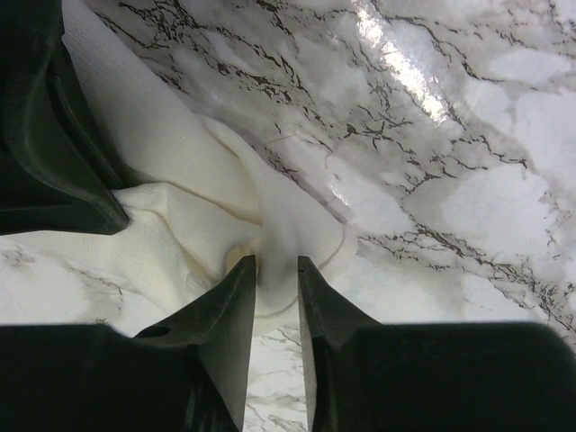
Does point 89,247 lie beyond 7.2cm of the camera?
yep

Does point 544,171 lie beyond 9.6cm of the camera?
yep

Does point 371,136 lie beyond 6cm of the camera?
yep

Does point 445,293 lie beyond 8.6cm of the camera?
yep

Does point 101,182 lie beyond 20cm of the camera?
nope

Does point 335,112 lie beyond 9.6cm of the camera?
yep

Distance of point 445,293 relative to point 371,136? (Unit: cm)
around 11cm

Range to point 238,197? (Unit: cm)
around 14cm

